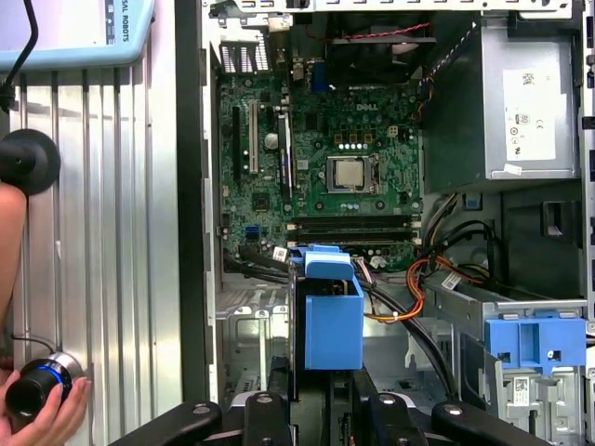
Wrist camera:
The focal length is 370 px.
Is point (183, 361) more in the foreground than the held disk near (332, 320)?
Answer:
no
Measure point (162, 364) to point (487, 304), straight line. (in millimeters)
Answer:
386
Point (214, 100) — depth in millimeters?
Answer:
417
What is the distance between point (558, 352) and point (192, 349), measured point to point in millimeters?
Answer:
302
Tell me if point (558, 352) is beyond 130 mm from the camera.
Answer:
yes
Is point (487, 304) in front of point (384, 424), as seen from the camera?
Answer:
no
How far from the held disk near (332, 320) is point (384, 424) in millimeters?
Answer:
40
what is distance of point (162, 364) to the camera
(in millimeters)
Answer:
467
